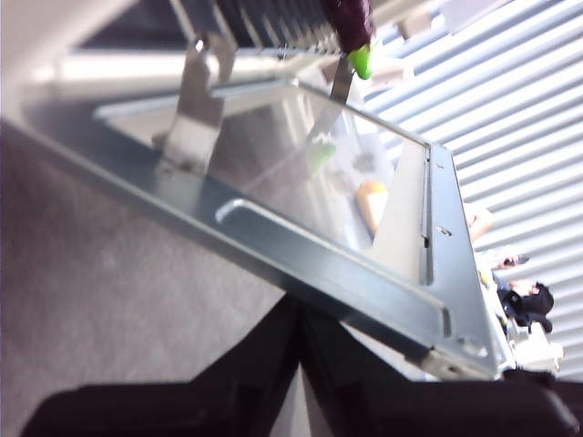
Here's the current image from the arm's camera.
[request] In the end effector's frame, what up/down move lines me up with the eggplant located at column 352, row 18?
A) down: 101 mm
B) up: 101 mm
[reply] B
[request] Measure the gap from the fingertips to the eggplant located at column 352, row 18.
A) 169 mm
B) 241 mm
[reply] B
